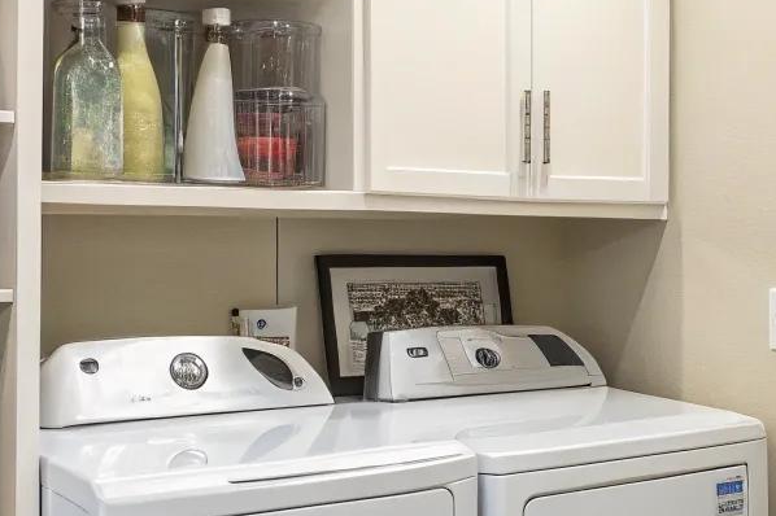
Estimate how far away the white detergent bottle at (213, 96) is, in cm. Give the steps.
Opposite edges: (214, 7), (213, 185)
Real span ~ 31.1 cm
Apparent span = sqrt((214 - 213)**2 + (185 - 7)**2) = 178 px
Focal length ~ 1210 px
Distance from the camera = focal length * real span / apparent span = 1210 * 31.1 / 178 = 211.4 cm
